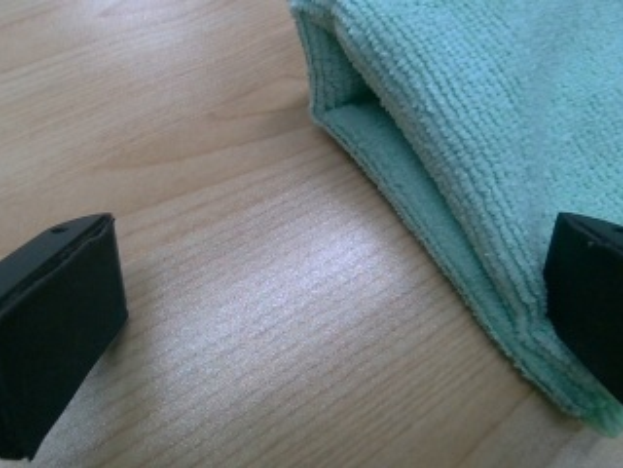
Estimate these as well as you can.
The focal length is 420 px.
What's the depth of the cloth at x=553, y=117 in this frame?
102 millimetres
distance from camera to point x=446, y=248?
96 millimetres
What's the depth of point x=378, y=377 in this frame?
93 millimetres
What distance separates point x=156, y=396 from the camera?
88 millimetres
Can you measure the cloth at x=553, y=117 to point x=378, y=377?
74 millimetres
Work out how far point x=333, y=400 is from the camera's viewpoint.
91 millimetres
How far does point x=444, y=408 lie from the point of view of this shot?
92 millimetres
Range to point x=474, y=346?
98 millimetres
